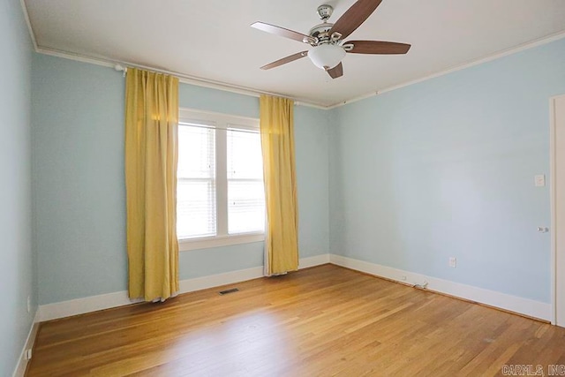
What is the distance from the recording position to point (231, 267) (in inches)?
164

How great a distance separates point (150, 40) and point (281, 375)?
10.4ft

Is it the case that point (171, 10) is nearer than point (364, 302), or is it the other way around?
point (171, 10)

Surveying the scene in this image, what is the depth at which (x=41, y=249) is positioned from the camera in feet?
9.59

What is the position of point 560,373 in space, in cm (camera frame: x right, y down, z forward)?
(197, 132, 204)

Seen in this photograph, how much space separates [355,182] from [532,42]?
8.82ft

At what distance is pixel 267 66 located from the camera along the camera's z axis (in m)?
2.74

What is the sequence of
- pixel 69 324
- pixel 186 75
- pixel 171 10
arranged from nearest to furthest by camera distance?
1. pixel 171 10
2. pixel 69 324
3. pixel 186 75

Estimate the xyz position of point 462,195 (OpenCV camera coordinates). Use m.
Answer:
(2.19, 0.09, 3.50)

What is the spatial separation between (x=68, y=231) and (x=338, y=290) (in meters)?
3.24

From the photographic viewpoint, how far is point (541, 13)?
244 cm

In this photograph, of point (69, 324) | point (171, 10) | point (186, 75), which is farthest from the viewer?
point (186, 75)

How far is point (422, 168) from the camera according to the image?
3.93 meters

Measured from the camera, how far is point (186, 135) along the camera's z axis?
3.82 m

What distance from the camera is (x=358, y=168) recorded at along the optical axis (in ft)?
15.6

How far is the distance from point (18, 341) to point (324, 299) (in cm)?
281

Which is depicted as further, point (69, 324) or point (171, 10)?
point (69, 324)

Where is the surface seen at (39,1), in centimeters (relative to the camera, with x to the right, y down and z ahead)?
(-189, -145, 223)

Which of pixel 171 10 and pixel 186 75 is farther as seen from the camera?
pixel 186 75

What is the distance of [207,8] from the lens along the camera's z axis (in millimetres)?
2334

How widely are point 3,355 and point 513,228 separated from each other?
4.34m

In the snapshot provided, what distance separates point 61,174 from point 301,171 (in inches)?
129

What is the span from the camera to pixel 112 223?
10.8 ft
